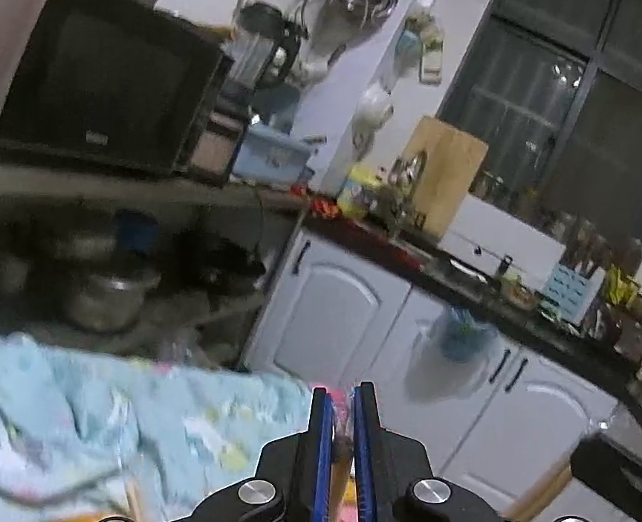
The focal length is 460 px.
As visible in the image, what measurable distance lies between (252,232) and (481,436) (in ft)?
3.532

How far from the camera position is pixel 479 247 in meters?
1.906

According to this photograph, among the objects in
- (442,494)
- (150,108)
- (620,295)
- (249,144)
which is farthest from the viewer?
(620,295)

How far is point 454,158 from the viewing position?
6.213ft

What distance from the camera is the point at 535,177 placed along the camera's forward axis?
1.923 meters

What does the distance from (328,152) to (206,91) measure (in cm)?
102.9

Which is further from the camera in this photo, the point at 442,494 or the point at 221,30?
the point at 221,30

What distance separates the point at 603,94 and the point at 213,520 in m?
2.348

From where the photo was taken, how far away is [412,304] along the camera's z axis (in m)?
1.460

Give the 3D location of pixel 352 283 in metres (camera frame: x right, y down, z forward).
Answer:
(0.105, 0.075, 1.526)

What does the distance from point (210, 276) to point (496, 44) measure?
5.739 feet

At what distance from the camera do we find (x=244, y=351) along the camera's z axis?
1642 millimetres

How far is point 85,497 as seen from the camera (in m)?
0.360

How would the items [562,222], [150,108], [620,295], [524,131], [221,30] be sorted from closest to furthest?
[150,108]
[221,30]
[620,295]
[562,222]
[524,131]

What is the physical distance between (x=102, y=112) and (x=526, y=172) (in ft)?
6.029

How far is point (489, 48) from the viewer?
198.7cm

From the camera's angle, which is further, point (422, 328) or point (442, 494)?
point (422, 328)

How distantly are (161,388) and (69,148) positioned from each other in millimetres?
385

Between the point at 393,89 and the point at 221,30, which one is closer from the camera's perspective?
the point at 221,30

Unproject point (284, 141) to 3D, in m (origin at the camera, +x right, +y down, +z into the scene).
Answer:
(-0.105, -0.341, 1.278)

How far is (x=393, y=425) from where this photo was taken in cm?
151.6

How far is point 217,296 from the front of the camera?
1.374 m

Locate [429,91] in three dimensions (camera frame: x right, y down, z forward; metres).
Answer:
(0.484, -0.771, 1.938)
